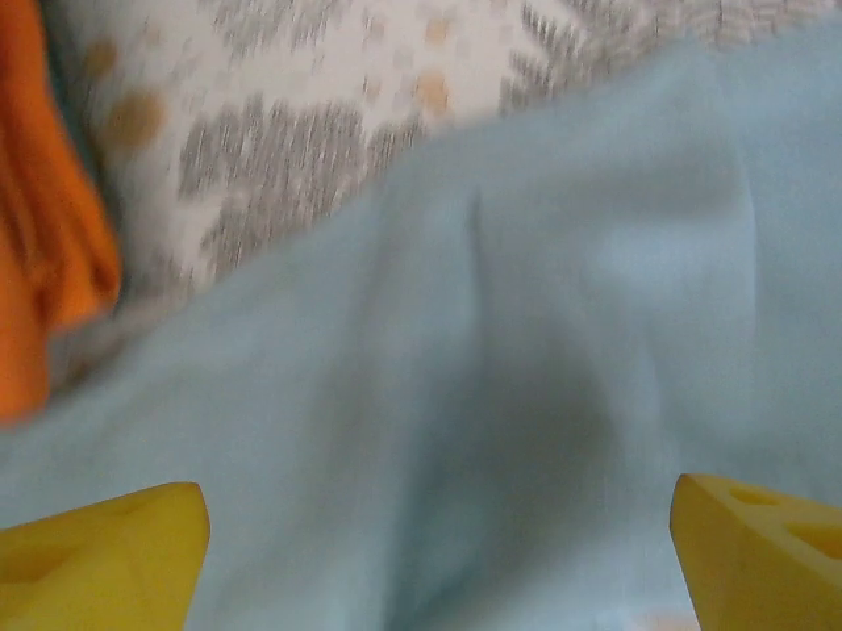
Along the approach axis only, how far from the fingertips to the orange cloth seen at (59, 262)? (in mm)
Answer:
Approx. 109 mm.
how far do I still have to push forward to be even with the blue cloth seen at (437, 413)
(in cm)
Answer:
The blue cloth seen at (437, 413) is 10.0 cm ahead.
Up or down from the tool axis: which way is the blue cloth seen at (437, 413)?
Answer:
For pointing at the blue cloth seen at (437, 413), the required vertical shift in the gripper frame is down.
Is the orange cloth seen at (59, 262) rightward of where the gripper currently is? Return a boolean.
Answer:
false
